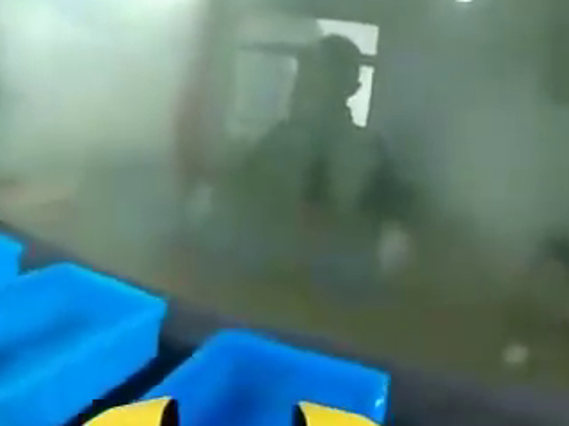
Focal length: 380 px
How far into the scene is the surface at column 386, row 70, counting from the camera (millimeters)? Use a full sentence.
In this image, the depth of the surface at column 386, row 70 is roughly 345 mm.

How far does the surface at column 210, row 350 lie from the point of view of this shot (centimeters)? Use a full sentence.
From the viewpoint of this photo, the surface at column 210, row 350 is 23.1 cm away.

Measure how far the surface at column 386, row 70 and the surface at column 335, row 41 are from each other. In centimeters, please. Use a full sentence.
The straight-line distance between the surface at column 386, row 70 and the surface at column 335, row 41 is 5.9 cm.

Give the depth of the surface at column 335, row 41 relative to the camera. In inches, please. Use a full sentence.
The camera sees the surface at column 335, row 41 at a depth of 13.9 in.

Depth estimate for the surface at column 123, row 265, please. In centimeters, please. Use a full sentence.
From the viewpoint of this photo, the surface at column 123, row 265 is 45.6 cm away.

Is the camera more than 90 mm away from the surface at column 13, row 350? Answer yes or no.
yes

